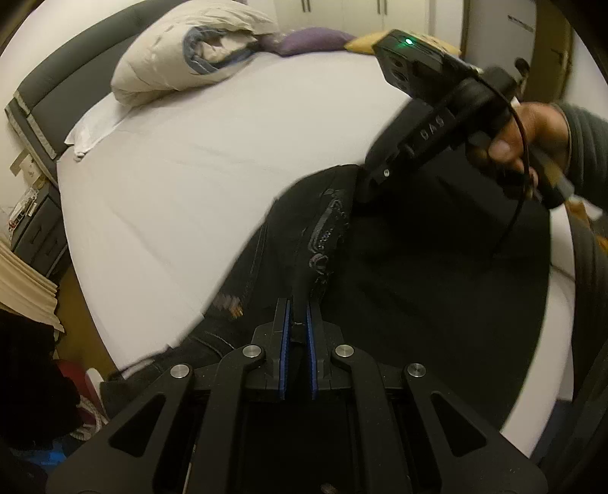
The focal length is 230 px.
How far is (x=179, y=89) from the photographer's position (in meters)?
0.68

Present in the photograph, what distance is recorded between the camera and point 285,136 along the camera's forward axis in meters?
0.46

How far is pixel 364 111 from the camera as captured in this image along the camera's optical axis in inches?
19.39

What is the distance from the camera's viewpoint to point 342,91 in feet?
1.82

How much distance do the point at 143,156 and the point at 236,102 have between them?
31.0cm

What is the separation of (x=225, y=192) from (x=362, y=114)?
367 millimetres

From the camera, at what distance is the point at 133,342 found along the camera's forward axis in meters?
0.27

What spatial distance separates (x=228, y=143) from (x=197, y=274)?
30.6cm

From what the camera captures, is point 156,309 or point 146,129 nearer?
point 156,309

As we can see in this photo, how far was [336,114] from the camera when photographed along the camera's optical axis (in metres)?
0.49

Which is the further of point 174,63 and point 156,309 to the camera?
point 174,63

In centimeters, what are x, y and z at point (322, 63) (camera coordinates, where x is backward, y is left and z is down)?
(-69.9, -8.5, -70.2)

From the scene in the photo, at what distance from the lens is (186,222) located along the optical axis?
366 millimetres

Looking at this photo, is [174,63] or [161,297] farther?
[174,63]

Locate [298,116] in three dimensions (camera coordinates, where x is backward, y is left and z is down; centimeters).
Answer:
(-49.4, 0.3, -30.4)

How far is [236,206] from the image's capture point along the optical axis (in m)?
0.37

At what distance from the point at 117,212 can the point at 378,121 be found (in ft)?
2.06

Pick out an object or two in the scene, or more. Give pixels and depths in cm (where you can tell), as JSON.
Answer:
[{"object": "white bed", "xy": [213, 160], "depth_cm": 44.2}, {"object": "grey headboard", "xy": [57, 95]}, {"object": "nightstand", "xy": [34, 228]}]
